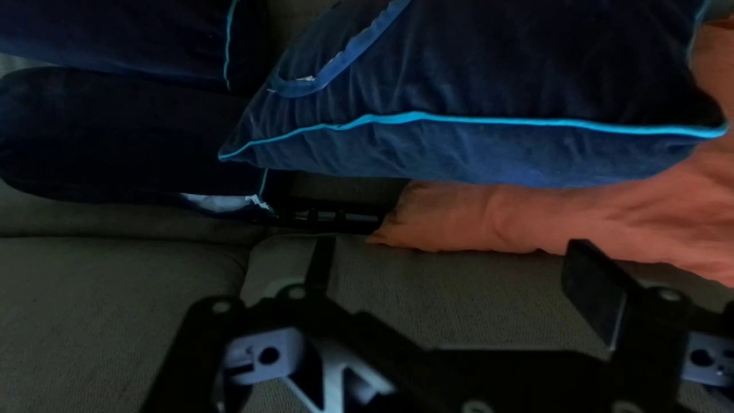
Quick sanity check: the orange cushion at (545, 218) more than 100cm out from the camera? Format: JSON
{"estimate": false}

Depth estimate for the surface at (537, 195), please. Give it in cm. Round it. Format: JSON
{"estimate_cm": 41}

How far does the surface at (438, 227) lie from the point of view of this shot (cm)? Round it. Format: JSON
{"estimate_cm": 48}

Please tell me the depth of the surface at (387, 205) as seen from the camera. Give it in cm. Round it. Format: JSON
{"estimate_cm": 68}

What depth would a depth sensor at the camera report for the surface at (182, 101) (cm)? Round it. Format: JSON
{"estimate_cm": 57}

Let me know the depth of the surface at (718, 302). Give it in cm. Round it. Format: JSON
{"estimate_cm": 40}

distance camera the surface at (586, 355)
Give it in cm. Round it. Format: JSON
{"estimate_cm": 9}

